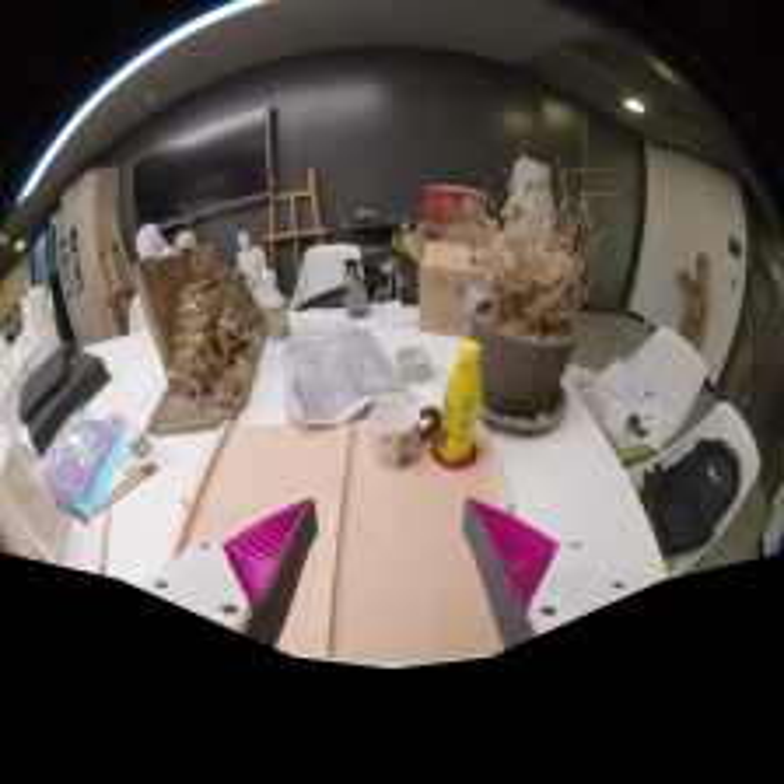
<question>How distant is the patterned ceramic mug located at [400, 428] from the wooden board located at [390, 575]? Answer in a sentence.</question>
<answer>A straight line from the wooden board located at [390, 575] to the patterned ceramic mug located at [400, 428] would be 27.5 cm long.</answer>
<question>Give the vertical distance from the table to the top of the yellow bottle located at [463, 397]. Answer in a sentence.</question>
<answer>The top of the yellow bottle located at [463, 397] is 22.6 cm above the table.</answer>
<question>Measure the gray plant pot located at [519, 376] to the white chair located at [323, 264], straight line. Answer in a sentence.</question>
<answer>Going straight from the gray plant pot located at [519, 376] to the white chair located at [323, 264] covers 157.9 cm.</answer>
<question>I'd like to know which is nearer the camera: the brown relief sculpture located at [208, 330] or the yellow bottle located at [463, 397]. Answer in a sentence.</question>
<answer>Looking at the brown relief sculpture located at [208, 330] and the yellow bottle located at [463, 397], the camera sits closer to the yellow bottle.</answer>
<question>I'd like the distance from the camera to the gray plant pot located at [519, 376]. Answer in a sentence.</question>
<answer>The range from the camera to the gray plant pot located at [519, 376] is 53.9 cm.</answer>
